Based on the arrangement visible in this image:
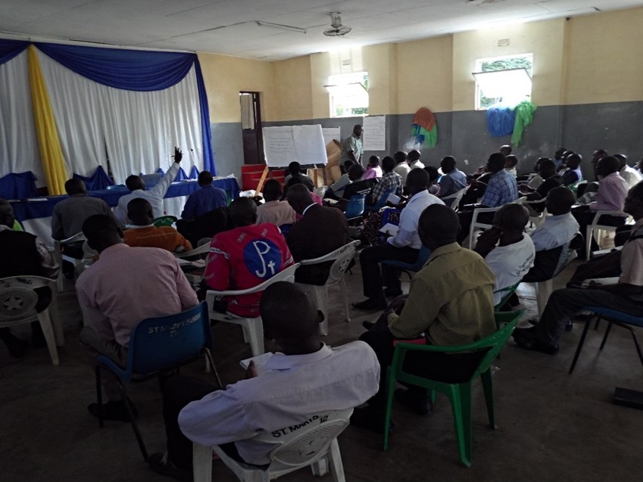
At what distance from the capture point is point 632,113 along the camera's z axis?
26.0 feet

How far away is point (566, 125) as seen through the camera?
848 cm

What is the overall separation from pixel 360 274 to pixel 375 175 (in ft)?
7.75

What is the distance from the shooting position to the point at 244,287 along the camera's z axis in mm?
2859

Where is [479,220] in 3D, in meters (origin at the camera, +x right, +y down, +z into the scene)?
(1.73, -0.22, 5.32)

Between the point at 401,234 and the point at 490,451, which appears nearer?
the point at 490,451

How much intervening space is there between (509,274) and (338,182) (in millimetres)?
4074

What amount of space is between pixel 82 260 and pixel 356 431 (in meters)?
2.93

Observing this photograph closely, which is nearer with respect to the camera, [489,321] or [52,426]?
[489,321]

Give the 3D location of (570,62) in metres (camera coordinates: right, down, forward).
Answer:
(4.25, -3.05, 8.32)

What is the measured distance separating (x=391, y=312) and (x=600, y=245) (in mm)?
4599

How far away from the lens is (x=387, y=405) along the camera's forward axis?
2247 millimetres

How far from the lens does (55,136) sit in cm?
761

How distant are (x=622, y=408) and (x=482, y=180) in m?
4.28

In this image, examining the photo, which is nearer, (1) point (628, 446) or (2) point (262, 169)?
(1) point (628, 446)

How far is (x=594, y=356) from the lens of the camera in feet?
10.5

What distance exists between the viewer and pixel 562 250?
3422 mm

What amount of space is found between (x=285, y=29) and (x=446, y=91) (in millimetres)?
3525

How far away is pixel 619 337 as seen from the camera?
3466 mm

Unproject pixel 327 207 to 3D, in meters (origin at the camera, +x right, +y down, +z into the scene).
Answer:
(0.04, -0.25, 3.63)

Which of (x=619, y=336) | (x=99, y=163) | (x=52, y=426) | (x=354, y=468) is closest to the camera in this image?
(x=354, y=468)

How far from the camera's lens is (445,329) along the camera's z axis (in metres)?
2.16

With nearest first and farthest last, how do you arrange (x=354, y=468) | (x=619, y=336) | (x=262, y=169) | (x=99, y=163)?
1. (x=354, y=468)
2. (x=619, y=336)
3. (x=99, y=163)
4. (x=262, y=169)
